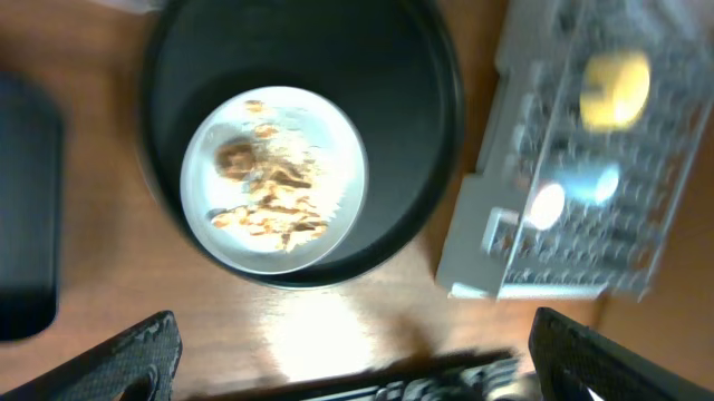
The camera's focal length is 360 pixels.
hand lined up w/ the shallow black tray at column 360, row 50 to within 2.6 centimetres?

No.

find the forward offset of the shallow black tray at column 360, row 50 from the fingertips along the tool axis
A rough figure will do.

14 inches.

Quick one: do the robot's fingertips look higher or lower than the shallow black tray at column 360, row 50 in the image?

Lower.

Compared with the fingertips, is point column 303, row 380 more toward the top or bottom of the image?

Bottom.

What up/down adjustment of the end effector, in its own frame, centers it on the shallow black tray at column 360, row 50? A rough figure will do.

2 inches up.

